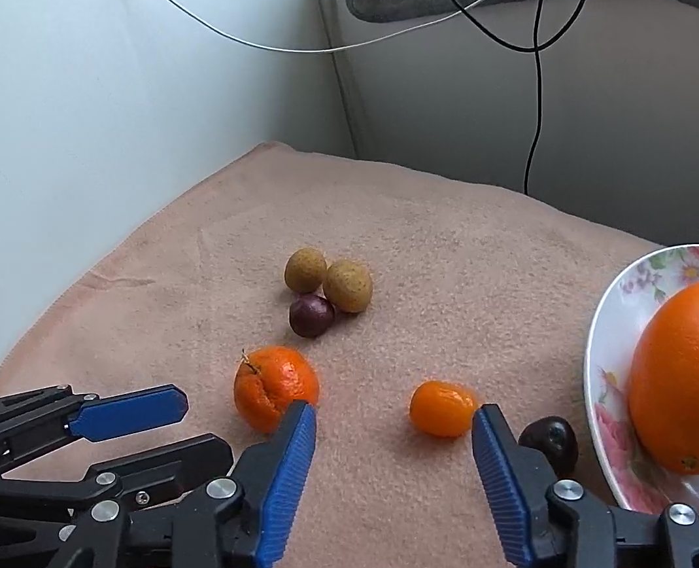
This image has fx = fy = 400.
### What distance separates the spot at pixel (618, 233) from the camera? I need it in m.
About 0.22 meters.

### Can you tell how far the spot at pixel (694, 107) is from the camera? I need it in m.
About 0.22 meters.

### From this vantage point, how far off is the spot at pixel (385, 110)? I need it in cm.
About 47 centimeters.

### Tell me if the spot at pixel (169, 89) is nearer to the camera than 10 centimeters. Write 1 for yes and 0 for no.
0

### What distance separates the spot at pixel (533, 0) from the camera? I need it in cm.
About 26 centimeters.

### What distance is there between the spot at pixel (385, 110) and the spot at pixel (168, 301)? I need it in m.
About 0.35 meters.

